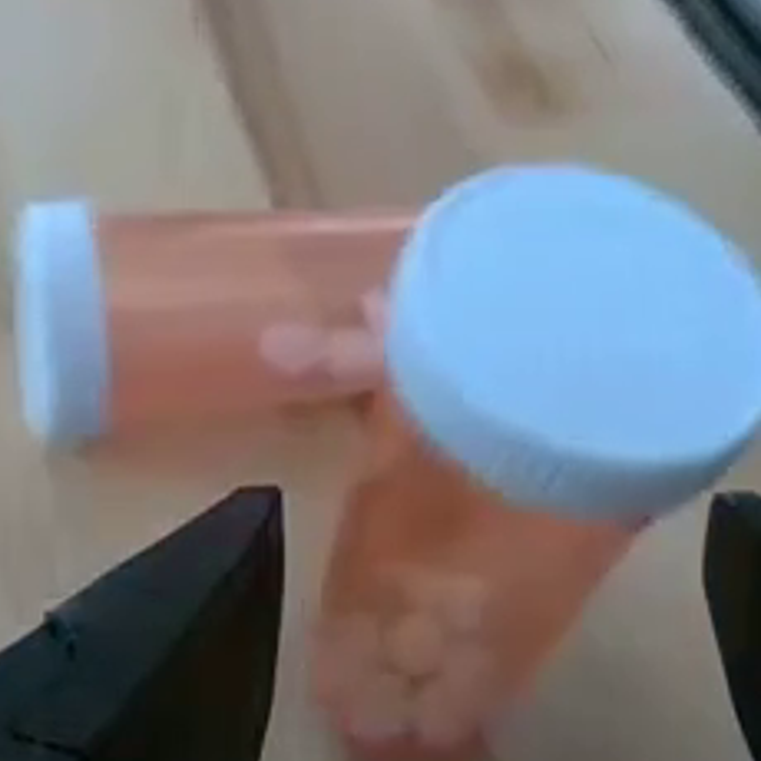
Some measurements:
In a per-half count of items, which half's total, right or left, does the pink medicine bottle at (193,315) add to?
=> left
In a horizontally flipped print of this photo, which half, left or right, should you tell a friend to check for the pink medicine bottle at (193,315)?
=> right
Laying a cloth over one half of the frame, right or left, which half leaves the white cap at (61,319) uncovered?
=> right
